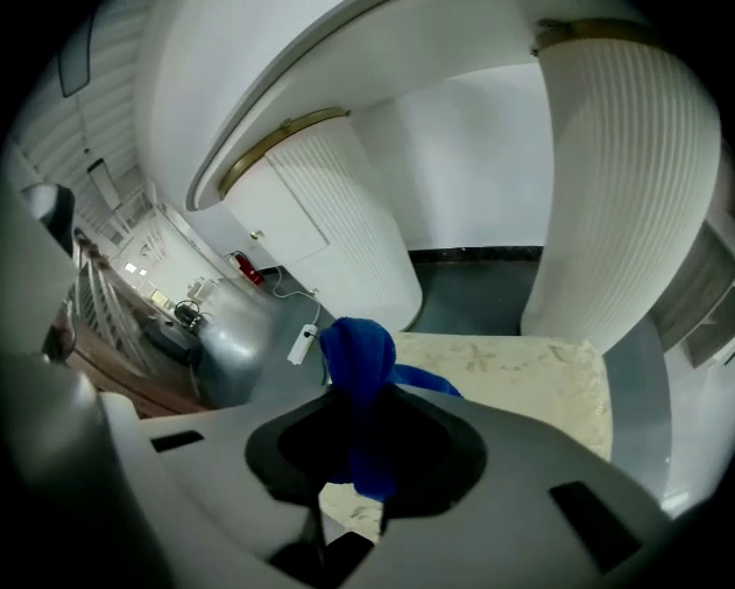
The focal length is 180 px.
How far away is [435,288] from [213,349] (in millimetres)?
2143

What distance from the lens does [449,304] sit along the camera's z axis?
717 millimetres

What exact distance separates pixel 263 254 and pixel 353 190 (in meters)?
1.54

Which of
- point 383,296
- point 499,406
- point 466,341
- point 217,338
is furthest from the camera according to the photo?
point 217,338

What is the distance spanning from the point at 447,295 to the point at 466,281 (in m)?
0.12

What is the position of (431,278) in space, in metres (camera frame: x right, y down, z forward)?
(0.322, -0.082, 0.852)

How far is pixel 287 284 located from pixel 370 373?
1561mm

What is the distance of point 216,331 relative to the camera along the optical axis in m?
1.68

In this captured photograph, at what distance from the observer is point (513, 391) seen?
12.8cm

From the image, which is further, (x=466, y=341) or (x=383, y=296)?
(x=383, y=296)

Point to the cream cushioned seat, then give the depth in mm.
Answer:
(523, 371), 134 mm

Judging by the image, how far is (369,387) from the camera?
9.3 cm

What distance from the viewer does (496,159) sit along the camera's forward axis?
0.43 metres

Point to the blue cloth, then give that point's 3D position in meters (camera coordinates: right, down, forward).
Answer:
(360, 357), at (-0.004, 0.035, 0.094)

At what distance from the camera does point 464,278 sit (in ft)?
2.51

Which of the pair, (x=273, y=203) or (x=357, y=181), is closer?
(x=273, y=203)

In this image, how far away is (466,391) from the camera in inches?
5.93

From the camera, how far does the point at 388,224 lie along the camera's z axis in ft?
1.59

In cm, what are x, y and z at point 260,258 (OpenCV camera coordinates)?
(-110.6, -37.6, 163.4)
